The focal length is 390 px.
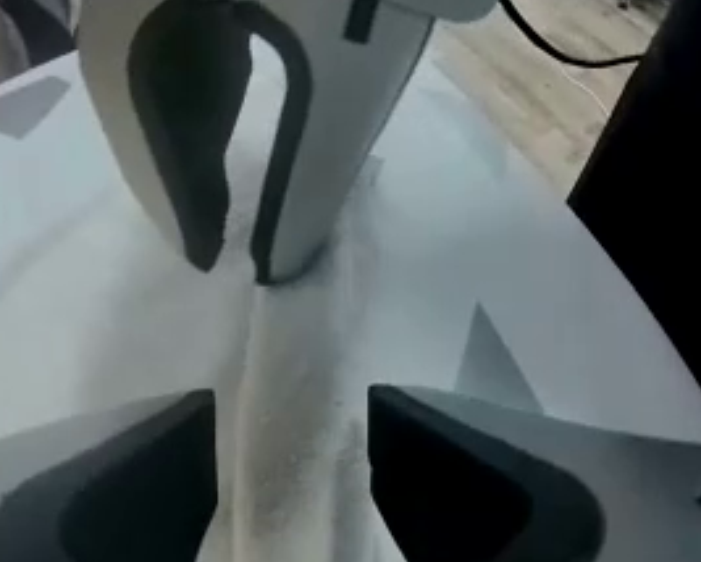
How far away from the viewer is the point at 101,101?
10.5 centimetres

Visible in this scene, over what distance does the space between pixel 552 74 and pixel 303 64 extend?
5.182 feet

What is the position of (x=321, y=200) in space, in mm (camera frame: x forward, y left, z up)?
(120, 9, 25)

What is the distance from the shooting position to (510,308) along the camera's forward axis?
164mm

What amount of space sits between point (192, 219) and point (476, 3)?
0.113 m

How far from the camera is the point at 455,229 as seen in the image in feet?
0.588

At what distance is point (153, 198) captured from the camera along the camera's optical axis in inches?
4.89

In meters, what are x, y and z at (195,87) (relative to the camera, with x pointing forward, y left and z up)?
(0.117, 0.053, 0.066)

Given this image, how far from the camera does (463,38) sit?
1.379 m

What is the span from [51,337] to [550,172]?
4.102 feet

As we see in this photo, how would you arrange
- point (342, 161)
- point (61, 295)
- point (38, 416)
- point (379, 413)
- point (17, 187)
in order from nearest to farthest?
point (379, 413)
point (342, 161)
point (38, 416)
point (61, 295)
point (17, 187)

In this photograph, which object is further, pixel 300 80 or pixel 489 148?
pixel 489 148

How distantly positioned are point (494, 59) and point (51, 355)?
1618 millimetres

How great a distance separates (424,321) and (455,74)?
4.582ft

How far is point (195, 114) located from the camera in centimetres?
12.1

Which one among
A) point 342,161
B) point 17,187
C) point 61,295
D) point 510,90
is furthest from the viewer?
point 510,90

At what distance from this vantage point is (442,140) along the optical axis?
0.201 metres

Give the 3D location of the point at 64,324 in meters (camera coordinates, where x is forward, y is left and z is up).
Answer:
(0.156, 0.130, -0.025)

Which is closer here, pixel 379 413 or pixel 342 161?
pixel 379 413

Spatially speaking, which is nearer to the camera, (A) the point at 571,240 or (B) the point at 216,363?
(B) the point at 216,363

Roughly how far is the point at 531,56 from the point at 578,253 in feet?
5.115

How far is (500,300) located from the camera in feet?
0.542

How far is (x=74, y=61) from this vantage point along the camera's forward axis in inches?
9.34
